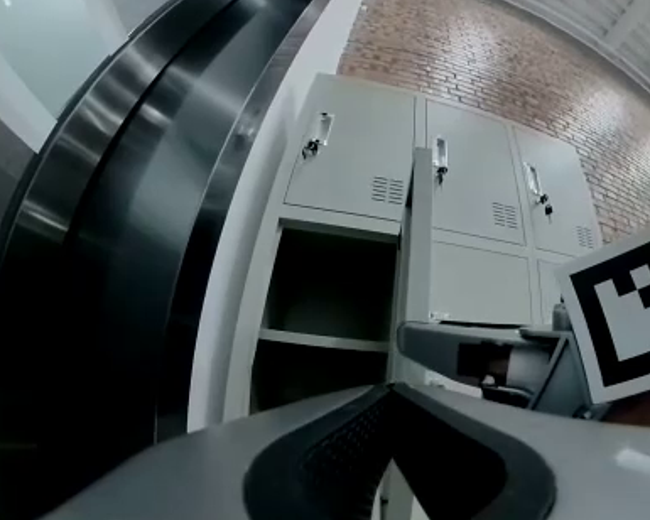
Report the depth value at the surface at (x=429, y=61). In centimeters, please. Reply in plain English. The surface at (x=429, y=61) lies at roughly 131.0 centimeters from the camera.
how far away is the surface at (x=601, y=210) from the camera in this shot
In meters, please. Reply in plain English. From the viewpoint of this photo, the surface at (x=601, y=210) is 0.955 meters away.
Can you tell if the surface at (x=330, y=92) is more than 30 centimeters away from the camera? yep
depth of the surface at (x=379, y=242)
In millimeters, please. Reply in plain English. From where the picture was taken, the surface at (x=379, y=242) is about 497 millimeters away.
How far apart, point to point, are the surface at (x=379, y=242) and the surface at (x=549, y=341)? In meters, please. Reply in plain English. As the crow flies, the surface at (x=379, y=242) to the surface at (x=549, y=341) is 0.417 meters.
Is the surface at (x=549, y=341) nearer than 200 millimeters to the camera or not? yep
